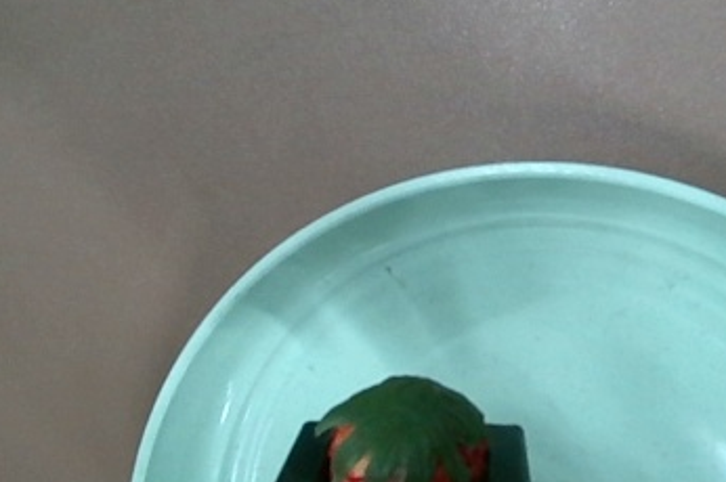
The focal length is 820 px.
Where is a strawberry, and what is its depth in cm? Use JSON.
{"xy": [410, 439], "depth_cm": 14.0}
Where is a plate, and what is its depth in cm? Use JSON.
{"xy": [703, 380], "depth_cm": 18.7}
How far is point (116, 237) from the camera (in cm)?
21.8
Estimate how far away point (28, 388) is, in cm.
22.6
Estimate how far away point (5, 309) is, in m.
0.23
